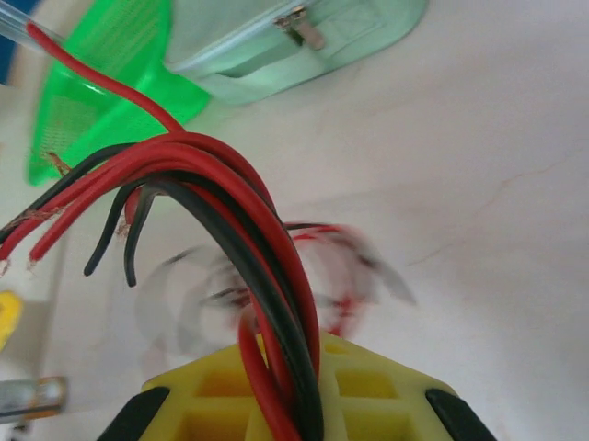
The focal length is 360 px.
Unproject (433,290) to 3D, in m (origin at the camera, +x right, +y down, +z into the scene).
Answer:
(0.093, 0.046, 0.237)

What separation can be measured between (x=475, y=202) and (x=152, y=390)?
0.745 feet

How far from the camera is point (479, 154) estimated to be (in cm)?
23.9

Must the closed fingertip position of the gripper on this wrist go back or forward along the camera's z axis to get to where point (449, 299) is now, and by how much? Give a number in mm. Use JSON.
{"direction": "forward", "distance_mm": 136}

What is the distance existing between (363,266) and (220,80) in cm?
23.2

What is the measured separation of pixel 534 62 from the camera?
0.760 ft

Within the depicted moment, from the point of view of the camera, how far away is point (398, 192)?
26.9 centimetres

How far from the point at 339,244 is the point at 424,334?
9.3cm

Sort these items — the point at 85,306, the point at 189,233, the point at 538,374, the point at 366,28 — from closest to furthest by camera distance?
1. the point at 538,374
2. the point at 366,28
3. the point at 189,233
4. the point at 85,306

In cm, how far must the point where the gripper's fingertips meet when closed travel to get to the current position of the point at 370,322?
17.9

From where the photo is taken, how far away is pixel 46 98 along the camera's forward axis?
0.614m

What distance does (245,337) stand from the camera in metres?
0.066

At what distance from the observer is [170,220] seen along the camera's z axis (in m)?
0.452

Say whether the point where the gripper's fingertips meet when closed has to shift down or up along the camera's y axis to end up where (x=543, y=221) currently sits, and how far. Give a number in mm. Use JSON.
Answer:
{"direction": "up", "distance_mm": 33}

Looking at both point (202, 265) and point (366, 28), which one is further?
point (202, 265)

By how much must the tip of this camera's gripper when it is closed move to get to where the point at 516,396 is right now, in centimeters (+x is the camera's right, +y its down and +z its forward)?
(12.2, 6.3, 10.3)

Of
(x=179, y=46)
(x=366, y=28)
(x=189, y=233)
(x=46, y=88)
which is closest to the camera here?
(x=366, y=28)

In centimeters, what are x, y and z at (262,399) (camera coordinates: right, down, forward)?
(-0.5, 2.8, 5.7)

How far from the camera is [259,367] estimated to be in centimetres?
6.1

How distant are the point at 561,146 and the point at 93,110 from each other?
2.330 feet

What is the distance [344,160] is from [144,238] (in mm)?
308

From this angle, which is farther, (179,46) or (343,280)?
(179,46)

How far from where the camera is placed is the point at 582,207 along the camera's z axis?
7.82 inches

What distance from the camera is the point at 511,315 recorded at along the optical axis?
0.207m

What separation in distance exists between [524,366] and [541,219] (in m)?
0.084

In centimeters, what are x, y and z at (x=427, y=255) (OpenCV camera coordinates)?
(9.2, 2.4, 24.5)

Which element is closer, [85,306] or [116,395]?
[116,395]
